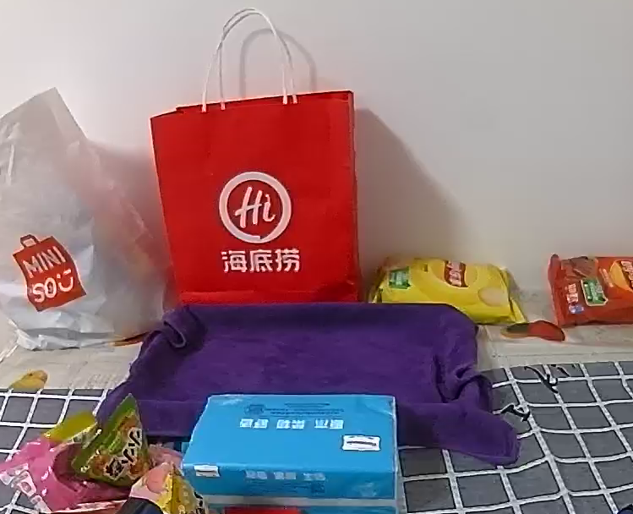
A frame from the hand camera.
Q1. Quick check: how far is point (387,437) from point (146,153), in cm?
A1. ~51.3 centimetres

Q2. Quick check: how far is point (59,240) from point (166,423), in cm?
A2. ~27.9 centimetres

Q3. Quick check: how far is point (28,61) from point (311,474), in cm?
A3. ~68.0 centimetres

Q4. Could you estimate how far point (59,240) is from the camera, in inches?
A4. 22.4 inches.

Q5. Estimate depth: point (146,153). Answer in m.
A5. Looks like 0.679 metres.

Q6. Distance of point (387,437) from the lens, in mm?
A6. It's roughly 348 millimetres from the lens.

